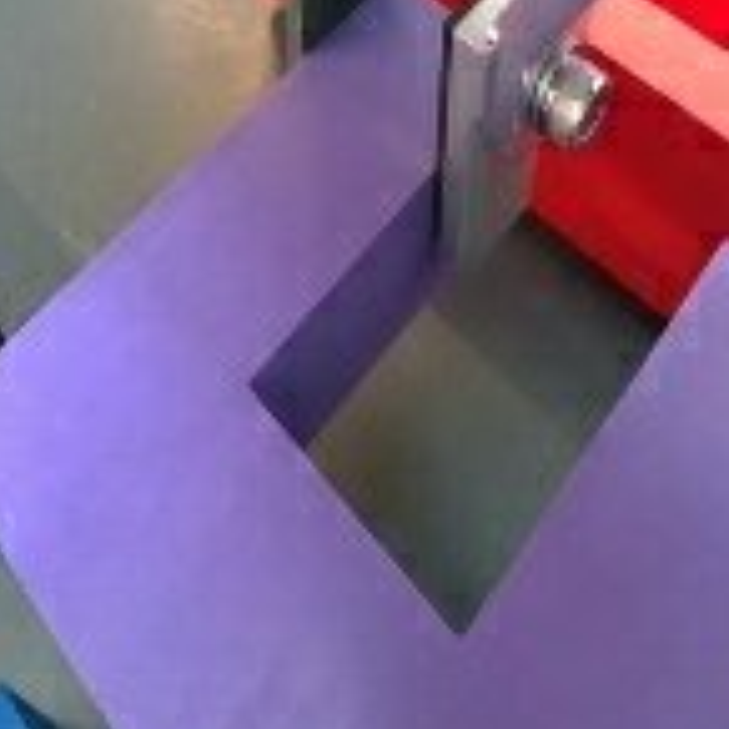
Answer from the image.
So how far away from us is the spot at pixel column 374, row 138 in this picture?
(A) 8.7 cm
(B) 22.2 cm
(C) 13.9 cm
(D) 5.4 cm
(C)
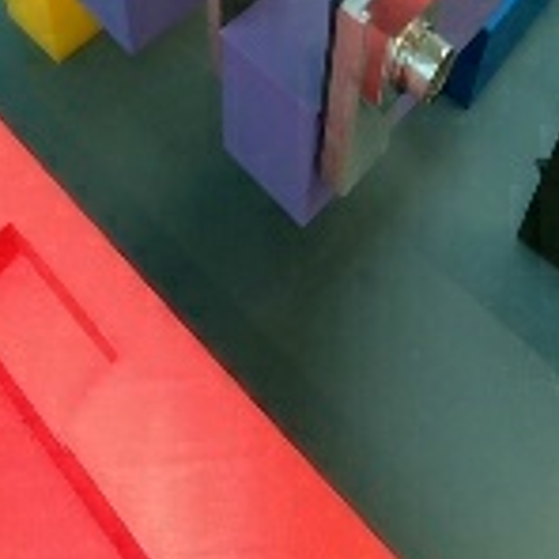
So how far away from us is the spot at pixel column 186, row 239 in this picture?
(A) 20.7 cm
(B) 9.9 cm
(A)
